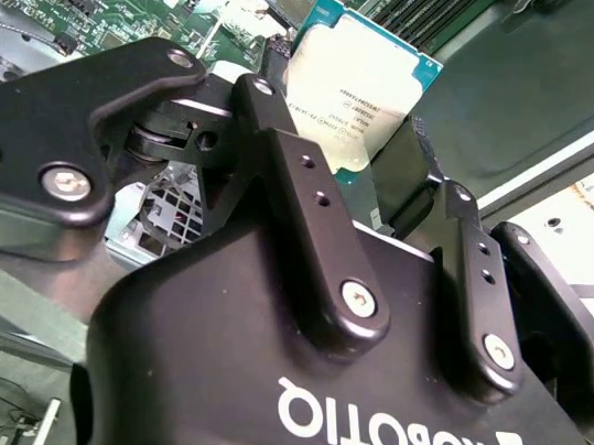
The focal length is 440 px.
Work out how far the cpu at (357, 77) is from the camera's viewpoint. Around 15.4 cm
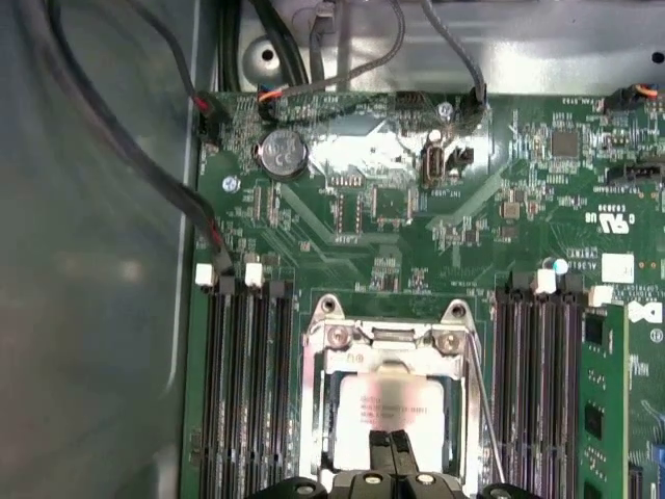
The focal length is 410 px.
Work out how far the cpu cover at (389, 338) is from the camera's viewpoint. Around 16.5 cm
